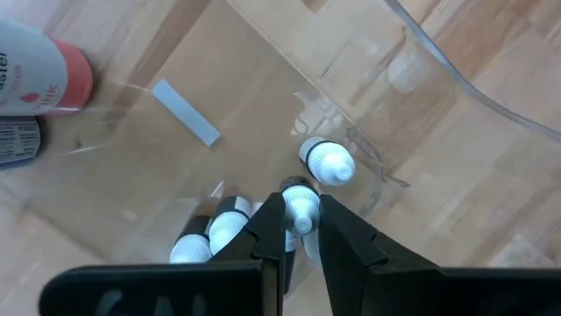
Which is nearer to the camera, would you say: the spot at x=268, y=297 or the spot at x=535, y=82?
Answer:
The spot at x=268, y=297 sits closer.
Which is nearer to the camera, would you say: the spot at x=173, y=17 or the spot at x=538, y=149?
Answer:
The spot at x=173, y=17 sits closer.
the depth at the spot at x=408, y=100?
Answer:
I'd estimate 159 mm.
